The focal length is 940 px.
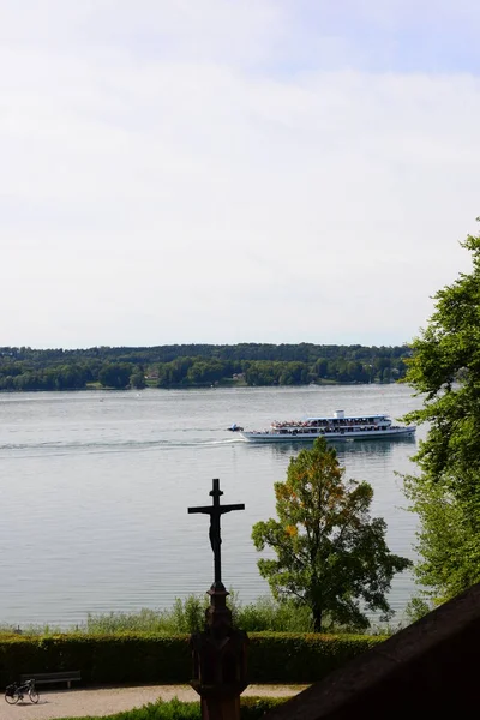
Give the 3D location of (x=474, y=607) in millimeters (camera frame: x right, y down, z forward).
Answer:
(567, 599, 2281)

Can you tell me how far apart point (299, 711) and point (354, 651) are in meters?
26.3

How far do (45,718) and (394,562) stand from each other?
1476 cm

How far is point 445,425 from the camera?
23156mm

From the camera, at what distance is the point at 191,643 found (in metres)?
11.2

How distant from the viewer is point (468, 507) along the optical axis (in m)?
23.0

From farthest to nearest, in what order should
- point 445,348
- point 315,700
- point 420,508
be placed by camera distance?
point 420,508
point 445,348
point 315,700

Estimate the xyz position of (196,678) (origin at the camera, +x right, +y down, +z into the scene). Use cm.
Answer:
(-53, 385, 1141)

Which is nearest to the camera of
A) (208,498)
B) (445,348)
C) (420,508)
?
(445,348)

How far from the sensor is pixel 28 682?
2633 centimetres

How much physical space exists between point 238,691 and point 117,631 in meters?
19.5

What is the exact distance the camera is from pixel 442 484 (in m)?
25.6

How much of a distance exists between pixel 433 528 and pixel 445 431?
9096 mm

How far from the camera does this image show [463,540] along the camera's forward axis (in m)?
24.8

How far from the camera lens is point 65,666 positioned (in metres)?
28.0

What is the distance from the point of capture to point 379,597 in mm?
34031

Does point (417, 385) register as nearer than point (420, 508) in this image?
Yes

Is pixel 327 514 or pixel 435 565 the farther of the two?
pixel 327 514

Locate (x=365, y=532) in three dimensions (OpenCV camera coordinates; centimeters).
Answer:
(465, 638, 3500)

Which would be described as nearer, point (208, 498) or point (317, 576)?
point (317, 576)

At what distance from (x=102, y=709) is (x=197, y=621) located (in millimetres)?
7723

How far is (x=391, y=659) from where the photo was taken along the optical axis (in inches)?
86.0

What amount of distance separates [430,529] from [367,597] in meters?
3.51
